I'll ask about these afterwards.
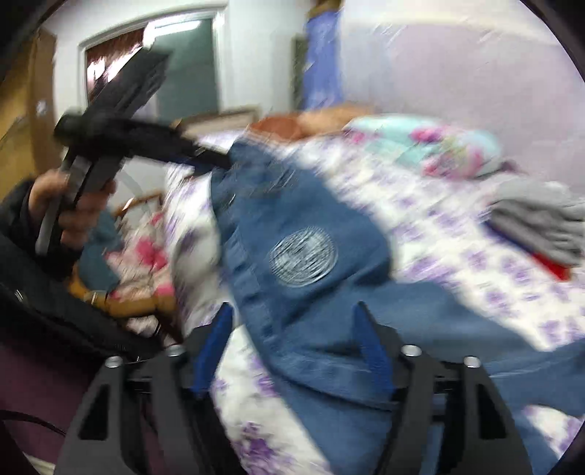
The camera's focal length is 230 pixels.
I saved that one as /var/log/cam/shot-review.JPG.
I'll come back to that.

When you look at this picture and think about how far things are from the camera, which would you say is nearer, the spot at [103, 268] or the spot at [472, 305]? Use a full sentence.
In the comparison between the spot at [103, 268] and the spot at [472, 305], the closer to the camera is the spot at [472, 305].
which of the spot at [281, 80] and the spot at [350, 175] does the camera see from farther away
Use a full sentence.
Measured from the camera, the farther of the spot at [281, 80] and the spot at [350, 175] is the spot at [281, 80].
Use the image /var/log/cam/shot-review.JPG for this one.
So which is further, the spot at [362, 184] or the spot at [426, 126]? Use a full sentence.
Of the pair the spot at [362, 184] and the spot at [426, 126], the one farther out is the spot at [426, 126].
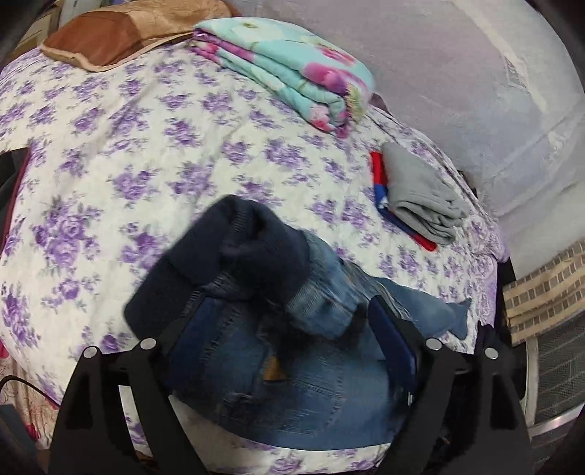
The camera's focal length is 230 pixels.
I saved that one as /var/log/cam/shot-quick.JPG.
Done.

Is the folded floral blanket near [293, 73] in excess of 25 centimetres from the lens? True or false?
true
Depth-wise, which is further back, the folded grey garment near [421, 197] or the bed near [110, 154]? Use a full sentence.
Of the folded grey garment near [421, 197] and the bed near [110, 154], the more remote from the camera is the folded grey garment.
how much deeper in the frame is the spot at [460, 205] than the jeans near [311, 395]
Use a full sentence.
The camera's distance to the spot at [460, 205] is greater than its distance to the jeans near [311, 395] by 24.4 centimetres.
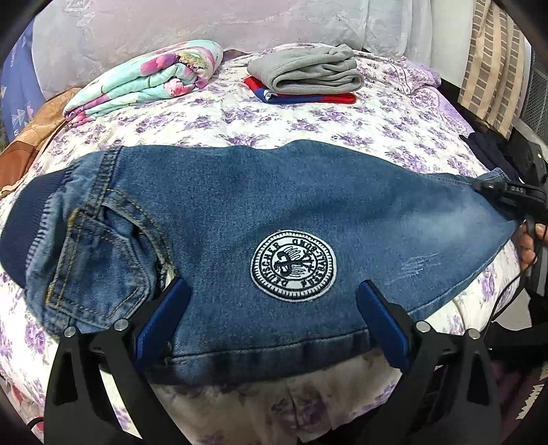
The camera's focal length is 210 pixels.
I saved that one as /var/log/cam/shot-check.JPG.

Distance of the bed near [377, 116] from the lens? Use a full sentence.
The picture puts the bed near [377, 116] at a depth of 35.0 centimetres.
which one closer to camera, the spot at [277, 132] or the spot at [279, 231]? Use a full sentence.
The spot at [277, 132] and the spot at [279, 231] differ in depth, and the closer of them is the spot at [279, 231].
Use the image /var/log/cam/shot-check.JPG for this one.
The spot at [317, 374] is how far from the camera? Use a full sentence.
By my estimate, the spot at [317, 374] is 9.3 centimetres from the camera.
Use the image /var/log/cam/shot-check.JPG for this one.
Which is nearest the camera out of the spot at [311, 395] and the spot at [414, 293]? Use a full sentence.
From the camera's viewpoint, the closer of the spot at [311, 395] and the spot at [414, 293] is the spot at [311, 395].
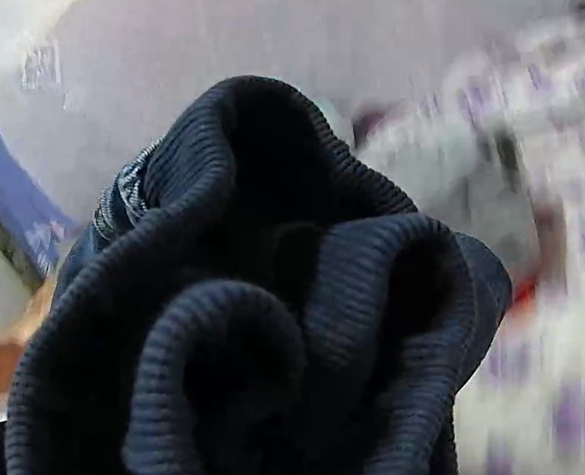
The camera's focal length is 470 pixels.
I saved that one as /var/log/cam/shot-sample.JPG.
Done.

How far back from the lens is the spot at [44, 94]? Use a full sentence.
The distance from the camera to the spot at [44, 94] is 102.5 centimetres.
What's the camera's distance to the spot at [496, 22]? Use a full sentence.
From where the picture was taken, the spot at [496, 22] is about 58.0 centimetres away.
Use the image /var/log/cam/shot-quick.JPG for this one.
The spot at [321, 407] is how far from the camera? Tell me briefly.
The depth of the spot at [321, 407] is 16.5 centimetres.
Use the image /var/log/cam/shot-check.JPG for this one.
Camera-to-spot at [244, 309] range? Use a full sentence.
Looking through the camera, the spot at [244, 309] is about 9.6 centimetres away.
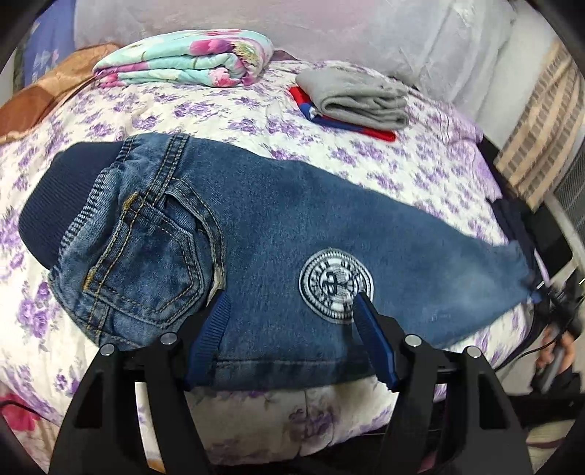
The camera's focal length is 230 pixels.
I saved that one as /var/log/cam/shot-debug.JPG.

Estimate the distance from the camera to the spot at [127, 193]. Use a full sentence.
Measured from the camera, the spot at [127, 193] is 8.9 centimetres away.
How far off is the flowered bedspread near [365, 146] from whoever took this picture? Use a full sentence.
The distance from the camera to the flowered bedspread near [365, 146] comes out to 37.6 centimetres.
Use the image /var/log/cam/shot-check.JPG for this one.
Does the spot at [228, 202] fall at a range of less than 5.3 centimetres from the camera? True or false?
false
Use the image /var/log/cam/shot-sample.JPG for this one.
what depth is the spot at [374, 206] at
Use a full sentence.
Relative to the camera, the spot at [374, 206] sits at a depth of 9.2 centimetres.
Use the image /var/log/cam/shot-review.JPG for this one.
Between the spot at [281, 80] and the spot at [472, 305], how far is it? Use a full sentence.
As the crow flies, the spot at [472, 305] to the spot at [281, 80] is 184.6 centimetres.
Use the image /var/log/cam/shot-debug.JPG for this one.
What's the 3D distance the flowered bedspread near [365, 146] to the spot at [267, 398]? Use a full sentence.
From the flowered bedspread near [365, 146] to the spot at [267, 398] it is 40.9 centimetres.
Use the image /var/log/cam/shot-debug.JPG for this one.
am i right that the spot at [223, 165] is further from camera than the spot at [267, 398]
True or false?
true
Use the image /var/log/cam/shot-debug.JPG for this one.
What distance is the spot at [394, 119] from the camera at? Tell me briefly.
The depth of the spot at [394, 119] is 40.1 centimetres.
